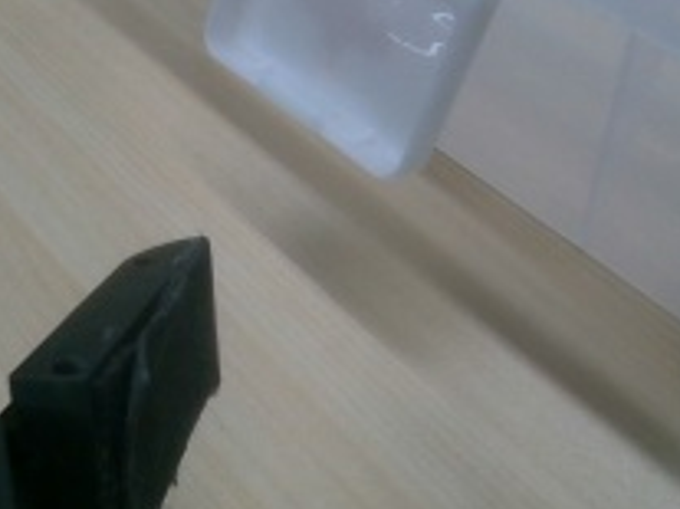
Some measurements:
more remote of point x=675, y=330 and point x=202, y=221: point x=202, y=221
closest to lens, point x=126, y=323 or point x=221, y=211: point x=126, y=323
point x=234, y=372 to point x=615, y=504 depth separation: 3.1 centimetres
depth to point x=550, y=395: 18.1 centimetres
